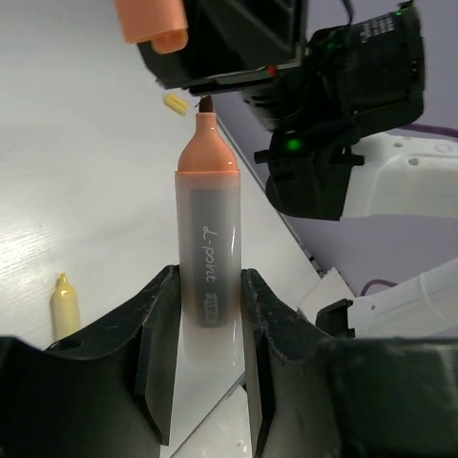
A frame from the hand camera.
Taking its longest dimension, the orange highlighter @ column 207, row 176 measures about 4 in.
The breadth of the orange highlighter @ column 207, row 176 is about 1 in.
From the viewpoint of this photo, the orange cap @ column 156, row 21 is 5 in away.
